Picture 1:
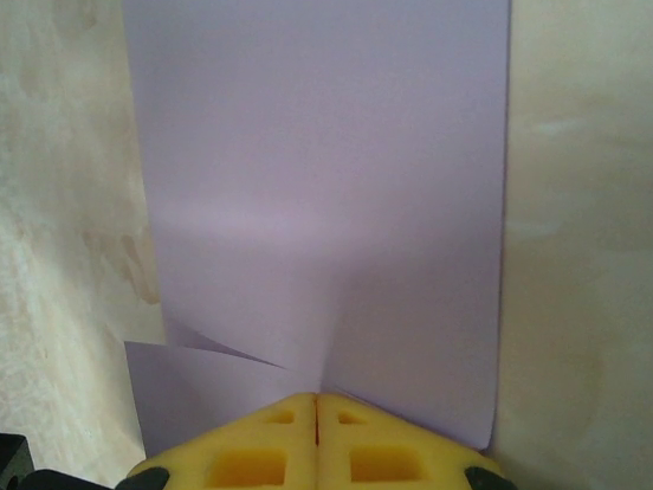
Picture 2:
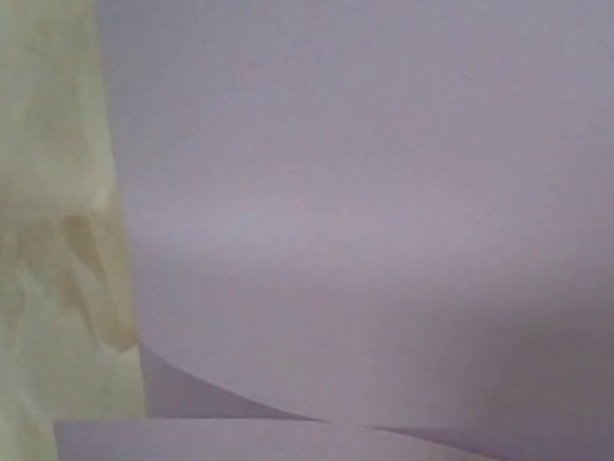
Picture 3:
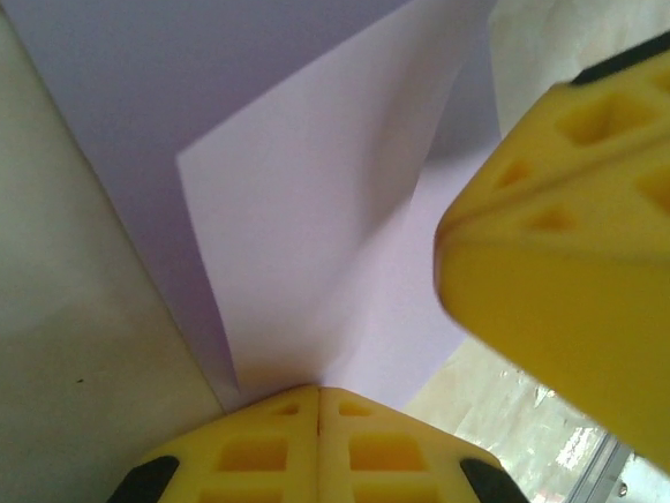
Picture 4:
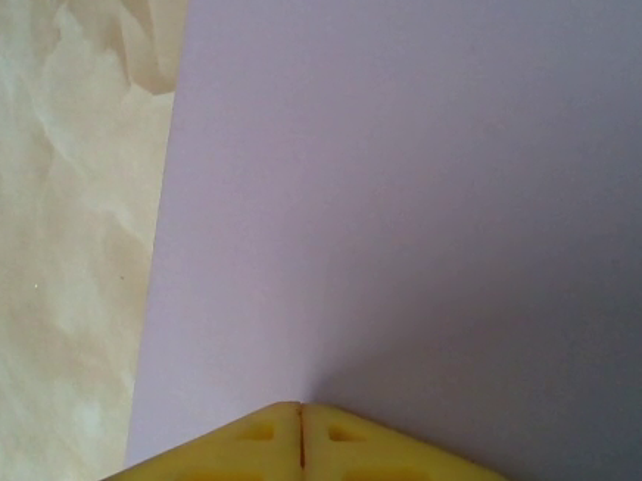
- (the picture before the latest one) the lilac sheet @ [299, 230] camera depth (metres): 0.082
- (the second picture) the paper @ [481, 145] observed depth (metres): 0.080
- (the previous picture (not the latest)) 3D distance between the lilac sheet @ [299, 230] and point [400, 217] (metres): 0.029
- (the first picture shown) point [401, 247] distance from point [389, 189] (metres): 0.009
